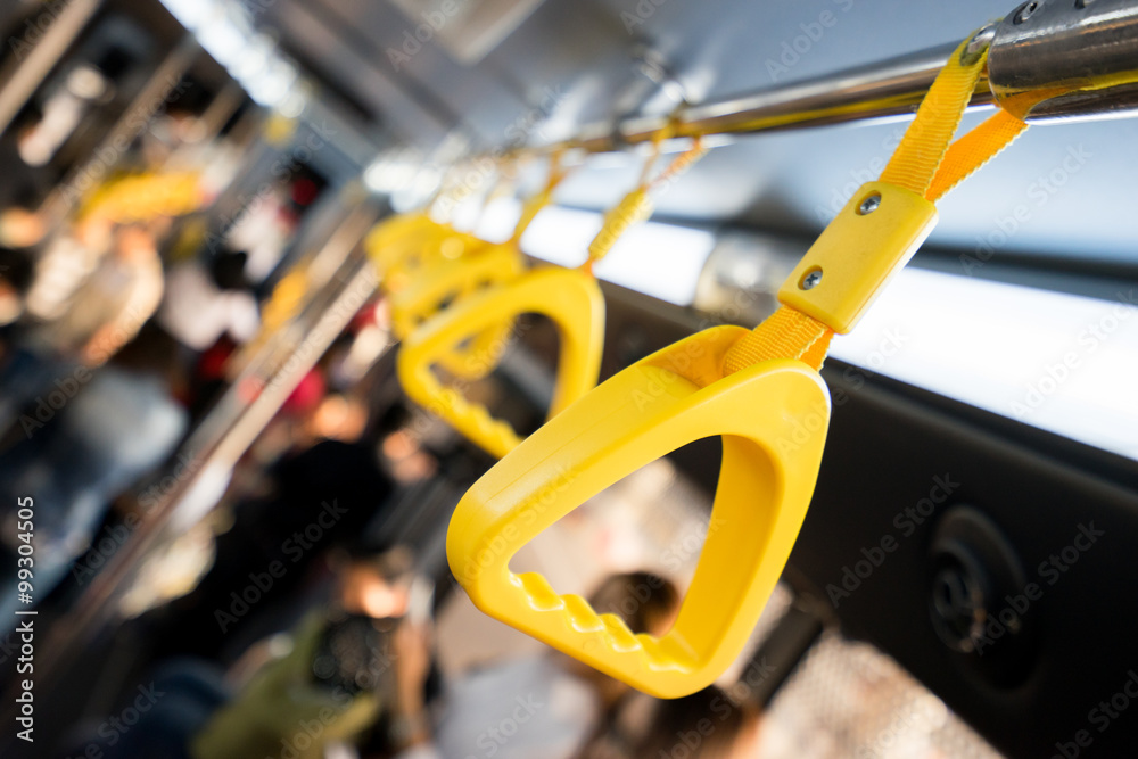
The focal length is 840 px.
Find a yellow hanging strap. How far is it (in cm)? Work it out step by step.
Position in the image: (901, 172)
Edge pixels: (733, 372), (986, 51)
Size in pixels = sqrt((986 - 733)^2 + (372 - 51)^2) = 409 px
True size: about 12.5 cm
Depth = focal length * true size / size in pixels = 840 * 12.5 / 409 = 25.7 cm
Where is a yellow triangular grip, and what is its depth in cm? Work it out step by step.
Position in the image: (617, 450)
Edge pixels: (501, 620), (822, 381)
Size in pixels = sqrt((822 - 501)^2 + (620 - 381)^2) = 400 px
True size: about 12.7 cm
Depth = focal length * true size / size in pixels = 840 * 12.7 / 400 = 26.7 cm
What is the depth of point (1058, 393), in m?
0.383
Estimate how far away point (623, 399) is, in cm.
26.1
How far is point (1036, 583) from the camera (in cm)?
36.5
